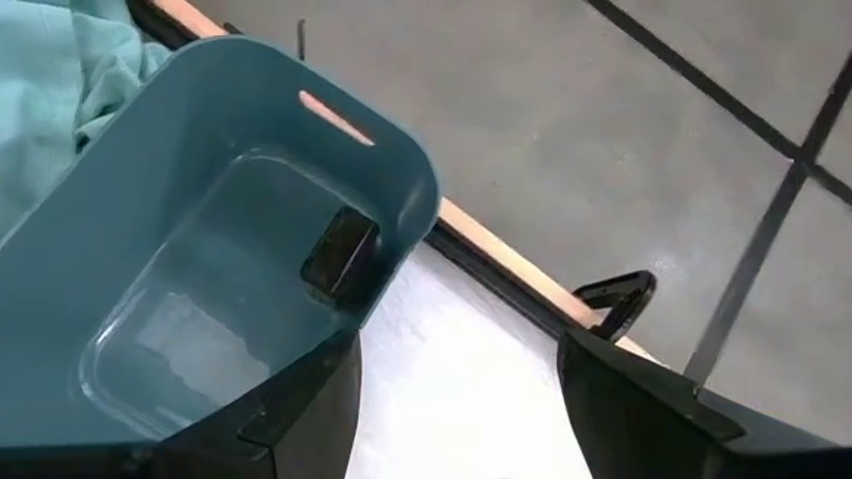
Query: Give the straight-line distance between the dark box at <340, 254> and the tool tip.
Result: 221mm
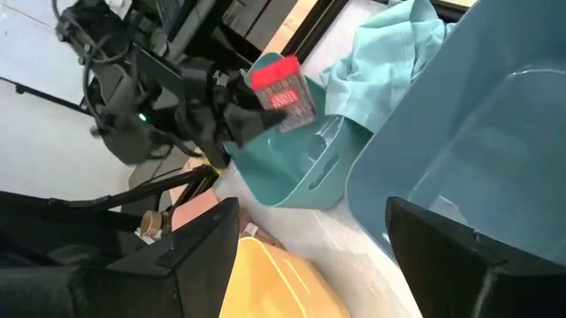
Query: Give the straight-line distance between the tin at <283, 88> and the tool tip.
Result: 273mm
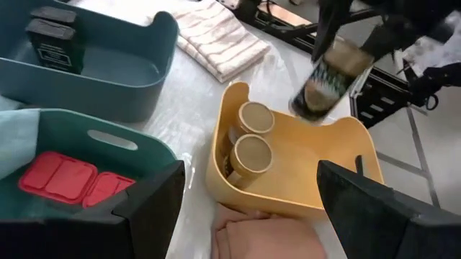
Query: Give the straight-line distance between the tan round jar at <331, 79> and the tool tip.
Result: 227mm
